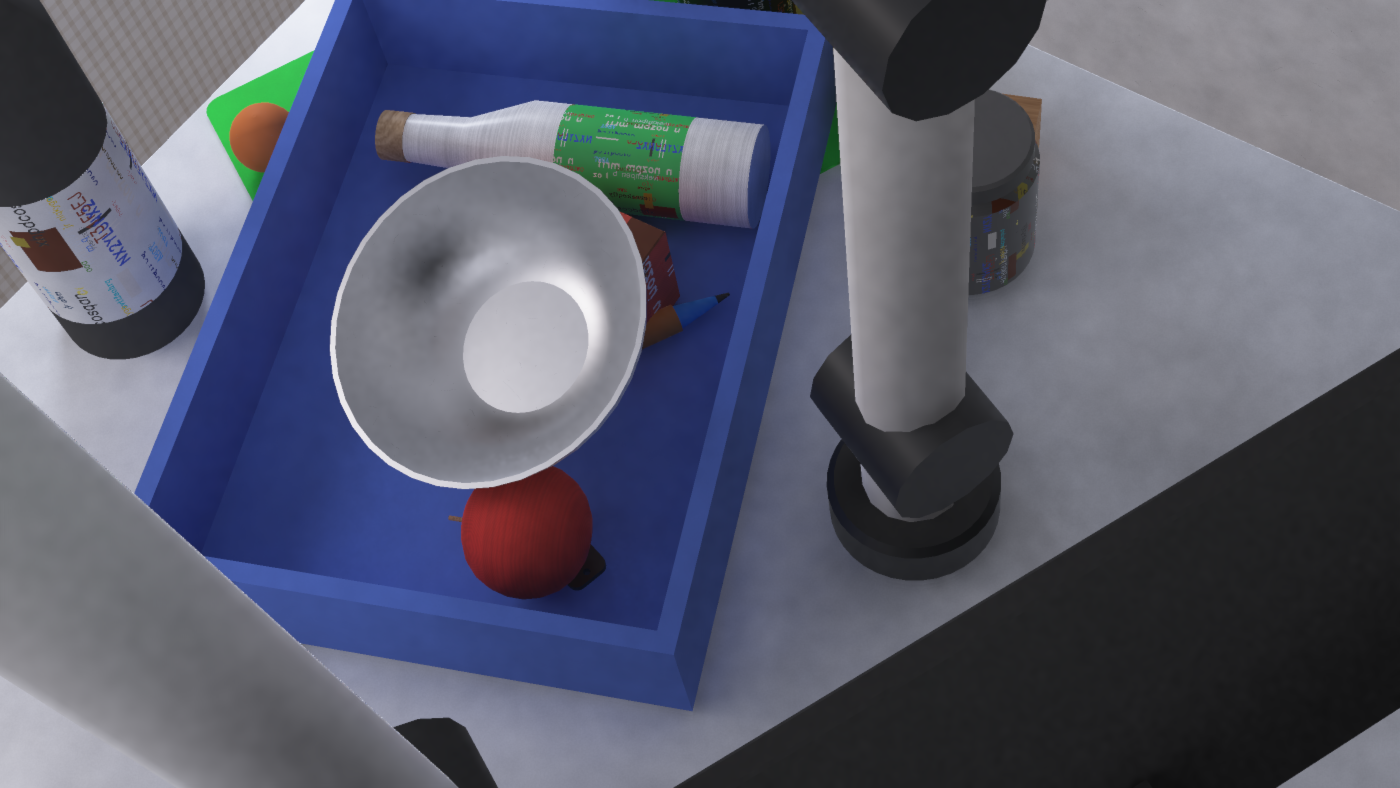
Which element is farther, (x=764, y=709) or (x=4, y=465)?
(x=764, y=709)

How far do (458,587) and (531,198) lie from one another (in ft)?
0.695

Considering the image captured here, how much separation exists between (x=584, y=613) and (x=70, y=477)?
0.567 m

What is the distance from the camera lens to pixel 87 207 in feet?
3.364

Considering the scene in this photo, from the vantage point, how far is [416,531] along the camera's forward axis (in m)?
1.050

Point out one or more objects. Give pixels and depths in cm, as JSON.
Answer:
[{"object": "bowl", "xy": [489, 322], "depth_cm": 103.4}, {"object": "bottle", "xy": [606, 154], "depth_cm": 109.4}]

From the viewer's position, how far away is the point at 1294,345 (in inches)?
41.33

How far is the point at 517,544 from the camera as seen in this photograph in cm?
96.3

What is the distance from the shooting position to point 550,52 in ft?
3.853

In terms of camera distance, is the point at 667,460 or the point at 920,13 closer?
the point at 920,13

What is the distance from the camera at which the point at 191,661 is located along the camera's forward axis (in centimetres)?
52.6

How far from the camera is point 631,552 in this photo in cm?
102.8

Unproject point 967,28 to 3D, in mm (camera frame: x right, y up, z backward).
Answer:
(91, 125, -654)

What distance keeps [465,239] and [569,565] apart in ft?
0.619

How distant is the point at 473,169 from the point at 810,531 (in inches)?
10.32

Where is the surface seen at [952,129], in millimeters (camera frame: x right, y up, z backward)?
(95, 99, -719)

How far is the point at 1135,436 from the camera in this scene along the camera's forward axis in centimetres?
103.3
